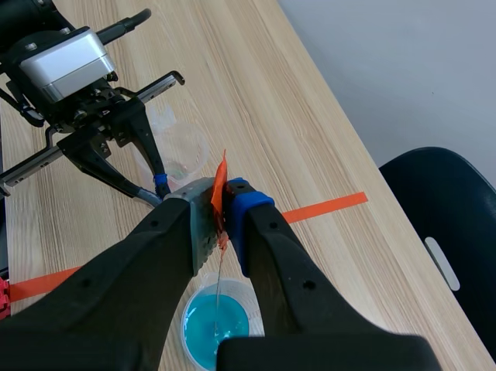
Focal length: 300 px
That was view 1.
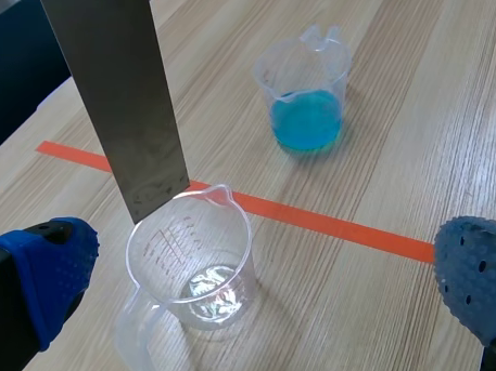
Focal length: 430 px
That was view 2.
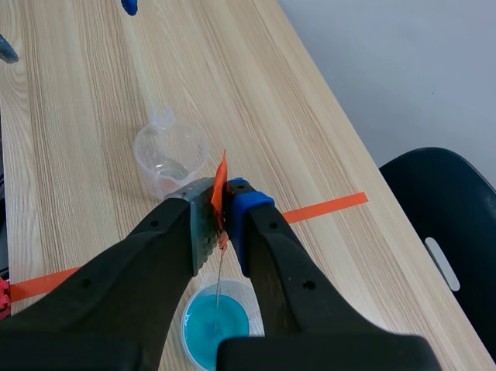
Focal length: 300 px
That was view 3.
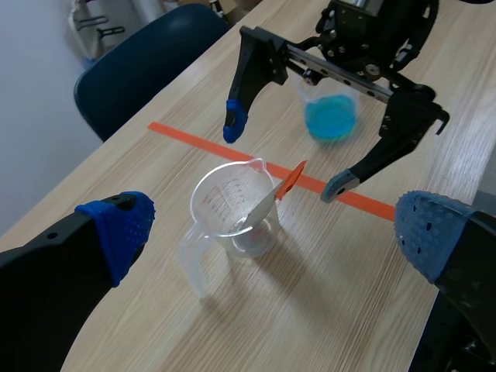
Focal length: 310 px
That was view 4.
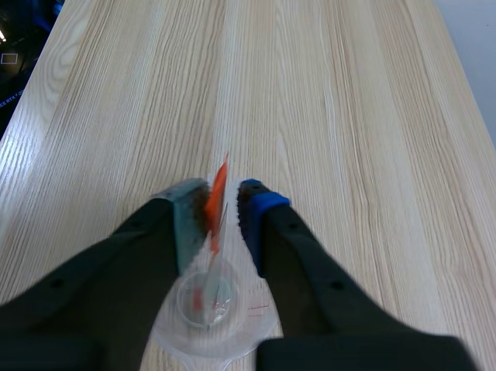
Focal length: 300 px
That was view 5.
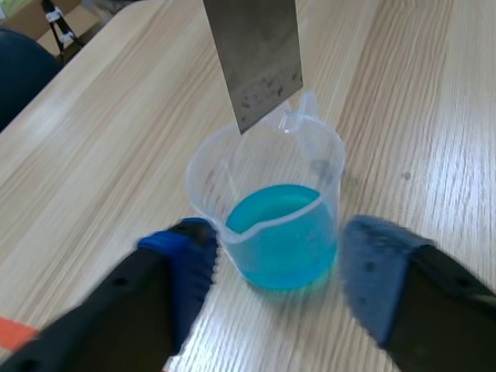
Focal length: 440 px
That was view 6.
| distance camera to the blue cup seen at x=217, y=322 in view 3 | 38.1cm |
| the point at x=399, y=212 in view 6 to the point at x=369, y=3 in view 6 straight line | 31.7cm |
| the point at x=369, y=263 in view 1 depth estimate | 49.1cm |
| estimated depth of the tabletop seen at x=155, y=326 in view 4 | 35.0cm |
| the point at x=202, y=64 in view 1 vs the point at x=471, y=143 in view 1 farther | The point at x=471, y=143 in view 1 |
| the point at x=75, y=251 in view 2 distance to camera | 10.1cm |
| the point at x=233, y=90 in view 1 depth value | 58.9cm |
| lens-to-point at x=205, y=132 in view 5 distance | 34.1cm |
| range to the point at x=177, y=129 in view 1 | 45.5cm |
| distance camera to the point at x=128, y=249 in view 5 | 7.3cm |
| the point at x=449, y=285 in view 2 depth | 10.6cm |
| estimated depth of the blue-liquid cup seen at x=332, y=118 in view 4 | 41.6cm |
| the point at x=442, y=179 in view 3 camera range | 58.2cm |
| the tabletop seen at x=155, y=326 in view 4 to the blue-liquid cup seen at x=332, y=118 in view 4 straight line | 34.6cm |
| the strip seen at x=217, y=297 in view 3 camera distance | 38.7cm |
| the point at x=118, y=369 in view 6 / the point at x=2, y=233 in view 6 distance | 37.2cm |
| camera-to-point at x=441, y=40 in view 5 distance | 51.4cm |
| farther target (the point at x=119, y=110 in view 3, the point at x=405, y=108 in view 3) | The point at x=405, y=108 in view 3 |
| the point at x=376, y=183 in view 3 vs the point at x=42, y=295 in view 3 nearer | The point at x=42, y=295 in view 3 |
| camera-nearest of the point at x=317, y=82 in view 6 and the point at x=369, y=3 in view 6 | The point at x=317, y=82 in view 6 |
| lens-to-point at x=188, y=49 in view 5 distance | 38.9cm |
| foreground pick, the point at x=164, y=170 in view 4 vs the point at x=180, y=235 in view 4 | The point at x=180, y=235 in view 4 |
